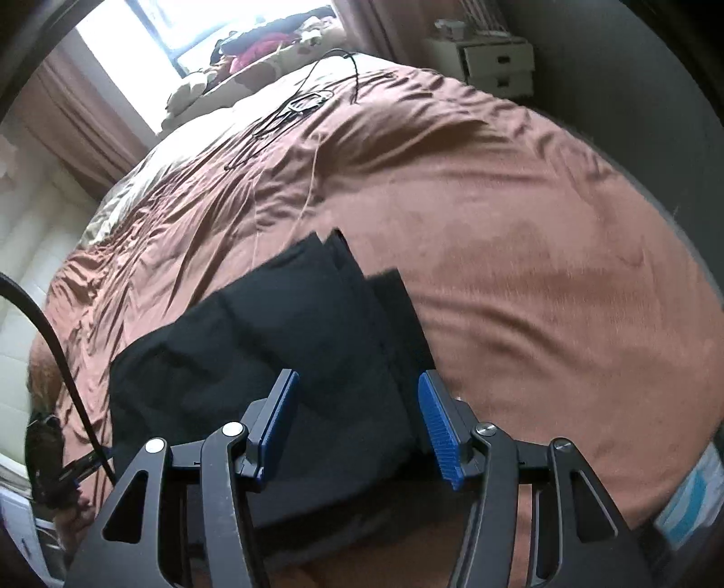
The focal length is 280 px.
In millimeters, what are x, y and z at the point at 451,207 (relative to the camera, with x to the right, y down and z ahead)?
(95, -102, 265)

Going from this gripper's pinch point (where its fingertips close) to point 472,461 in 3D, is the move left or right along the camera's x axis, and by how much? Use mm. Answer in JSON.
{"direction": "right", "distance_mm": 30}

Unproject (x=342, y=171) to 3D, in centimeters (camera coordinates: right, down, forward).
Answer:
(-1.8, -18.5, 35.7)

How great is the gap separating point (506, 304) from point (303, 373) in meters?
0.161

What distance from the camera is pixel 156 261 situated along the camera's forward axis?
0.476 m

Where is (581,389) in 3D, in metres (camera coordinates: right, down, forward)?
(0.153, 0.054, 0.147)

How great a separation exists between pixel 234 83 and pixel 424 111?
4.518ft

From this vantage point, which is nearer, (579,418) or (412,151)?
(579,418)

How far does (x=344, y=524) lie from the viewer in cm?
15.5

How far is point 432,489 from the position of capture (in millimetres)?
157

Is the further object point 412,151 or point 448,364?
point 412,151

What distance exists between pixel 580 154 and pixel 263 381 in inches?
17.64

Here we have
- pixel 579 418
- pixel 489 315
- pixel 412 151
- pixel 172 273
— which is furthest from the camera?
pixel 172 273

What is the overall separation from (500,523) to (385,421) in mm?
139

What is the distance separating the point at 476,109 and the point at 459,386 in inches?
16.42

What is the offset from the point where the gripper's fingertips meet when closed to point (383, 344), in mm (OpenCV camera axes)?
(18, -11, 80)

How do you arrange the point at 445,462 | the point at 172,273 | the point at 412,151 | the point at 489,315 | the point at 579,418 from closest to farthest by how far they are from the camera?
the point at 445,462
the point at 579,418
the point at 489,315
the point at 412,151
the point at 172,273

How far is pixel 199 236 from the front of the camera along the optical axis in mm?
440

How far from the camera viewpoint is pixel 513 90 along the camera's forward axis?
0.925m

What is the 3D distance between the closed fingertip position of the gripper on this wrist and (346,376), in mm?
75

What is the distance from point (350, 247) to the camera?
296 millimetres

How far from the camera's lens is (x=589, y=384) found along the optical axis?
0.146 metres

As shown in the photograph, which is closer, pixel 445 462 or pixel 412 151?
pixel 445 462

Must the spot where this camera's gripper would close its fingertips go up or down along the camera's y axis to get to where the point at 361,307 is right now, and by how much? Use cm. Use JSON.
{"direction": "up", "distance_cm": 3.8}

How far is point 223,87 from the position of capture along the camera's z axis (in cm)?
106.1

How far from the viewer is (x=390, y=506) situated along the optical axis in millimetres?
159

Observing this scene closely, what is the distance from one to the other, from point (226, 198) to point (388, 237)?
338mm
